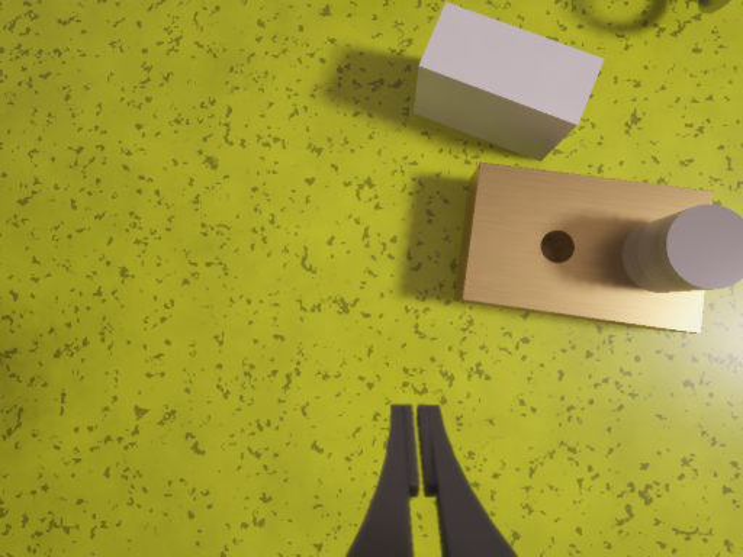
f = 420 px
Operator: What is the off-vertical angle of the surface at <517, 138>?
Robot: 0°.
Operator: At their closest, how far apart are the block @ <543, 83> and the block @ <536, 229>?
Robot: 0.02 m.
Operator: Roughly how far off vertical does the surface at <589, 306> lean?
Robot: 90°.
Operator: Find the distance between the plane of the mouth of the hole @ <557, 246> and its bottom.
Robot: 0.03 m.
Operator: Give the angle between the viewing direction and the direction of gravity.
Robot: 5°.
